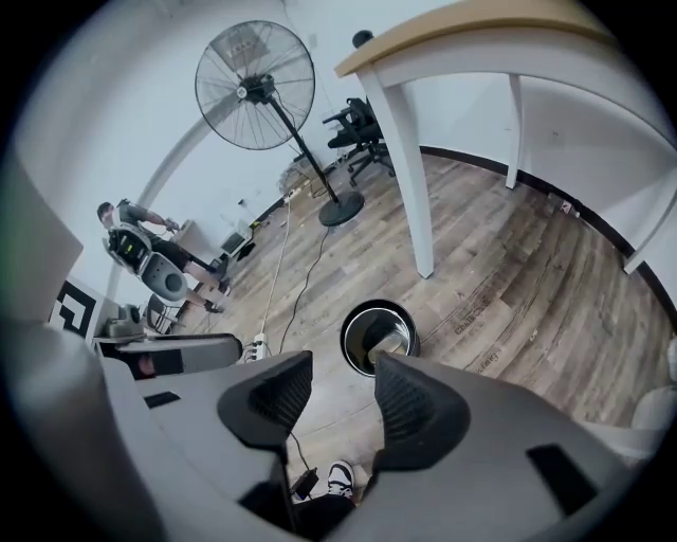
* **the container located at x=388, y=342 depth from viewpoint:** 24 inches
* **3D distance between point x=255, y=237 and the container located at x=388, y=342:** 86 inches
* **point x=201, y=367–point x=213, y=241 distance:** 111 inches
* **point x=255, y=237 distance to camera:** 82 inches
* **distance from camera to point x=430, y=323:** 25 inches
* **camera range to point x=325, y=270:** 42 inches
